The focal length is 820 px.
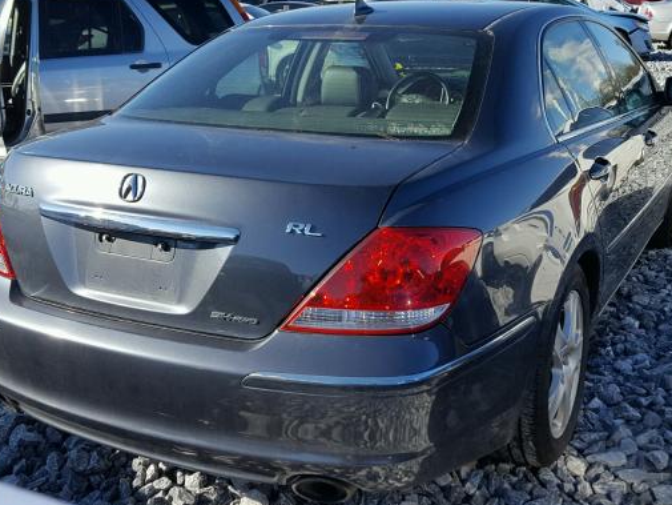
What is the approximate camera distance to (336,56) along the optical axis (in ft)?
10.7

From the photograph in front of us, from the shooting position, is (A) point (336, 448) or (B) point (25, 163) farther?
(B) point (25, 163)

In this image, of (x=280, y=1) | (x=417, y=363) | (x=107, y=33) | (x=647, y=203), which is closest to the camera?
(x=417, y=363)

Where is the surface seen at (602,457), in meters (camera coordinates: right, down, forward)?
(0.96, 0.74, 2.99)

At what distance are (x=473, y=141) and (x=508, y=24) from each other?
788 millimetres

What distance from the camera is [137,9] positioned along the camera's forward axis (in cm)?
678

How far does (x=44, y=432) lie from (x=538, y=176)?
6.81 feet

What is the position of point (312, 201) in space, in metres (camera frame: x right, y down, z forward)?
(-0.06, -0.13, 2.12)

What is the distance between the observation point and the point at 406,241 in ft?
6.86

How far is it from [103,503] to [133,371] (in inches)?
30.2

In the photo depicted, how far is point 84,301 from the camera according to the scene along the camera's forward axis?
2.36 meters

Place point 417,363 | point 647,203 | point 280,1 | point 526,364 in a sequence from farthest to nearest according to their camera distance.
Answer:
point 280,1, point 647,203, point 526,364, point 417,363

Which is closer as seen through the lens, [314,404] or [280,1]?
[314,404]

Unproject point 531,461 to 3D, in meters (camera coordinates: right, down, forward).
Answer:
(0.66, 0.70, 2.79)

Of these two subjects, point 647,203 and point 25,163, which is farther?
point 647,203

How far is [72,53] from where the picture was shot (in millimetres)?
6476

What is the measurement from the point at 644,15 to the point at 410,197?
68.6ft

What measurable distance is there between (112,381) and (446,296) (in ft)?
3.12

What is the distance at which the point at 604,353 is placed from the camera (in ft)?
12.7

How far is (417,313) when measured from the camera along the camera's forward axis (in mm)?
2086

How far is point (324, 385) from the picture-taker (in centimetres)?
206

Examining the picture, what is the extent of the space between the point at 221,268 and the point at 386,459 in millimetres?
655

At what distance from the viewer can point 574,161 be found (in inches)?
116
